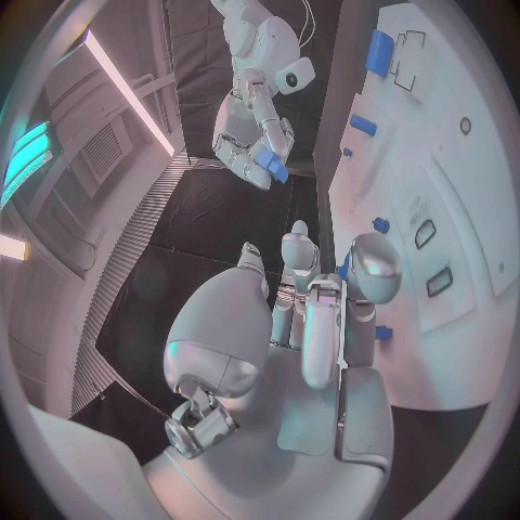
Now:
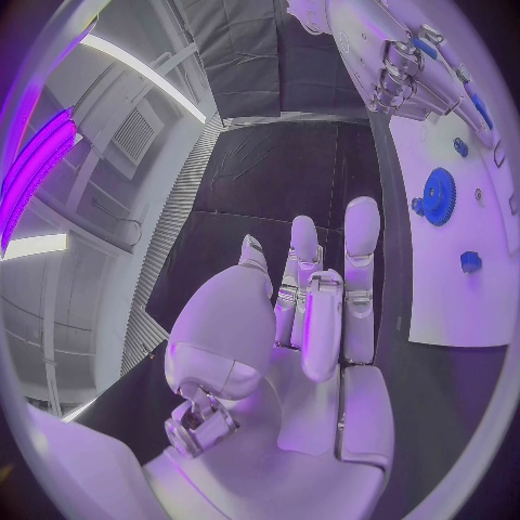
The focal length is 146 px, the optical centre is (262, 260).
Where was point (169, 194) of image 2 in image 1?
[127, 222]
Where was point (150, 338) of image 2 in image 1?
[100, 377]
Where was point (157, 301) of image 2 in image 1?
[108, 338]
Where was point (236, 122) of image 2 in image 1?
[202, 163]
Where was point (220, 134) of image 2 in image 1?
[185, 172]
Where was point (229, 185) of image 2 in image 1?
[187, 225]
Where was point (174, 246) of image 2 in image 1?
[128, 280]
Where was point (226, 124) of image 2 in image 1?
[192, 162]
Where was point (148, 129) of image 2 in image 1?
[117, 148]
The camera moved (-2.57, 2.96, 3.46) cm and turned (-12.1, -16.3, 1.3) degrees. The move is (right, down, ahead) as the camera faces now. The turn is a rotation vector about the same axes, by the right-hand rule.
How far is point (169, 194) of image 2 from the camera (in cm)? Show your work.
Same point in image 1: (127, 222)
Lens distortion: too large to triangulate
Depth ~ 149.3 cm
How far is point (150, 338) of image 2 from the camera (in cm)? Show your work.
Same point in image 1: (100, 377)
Lens distortion: too large to triangulate
Depth ~ 103.8 cm
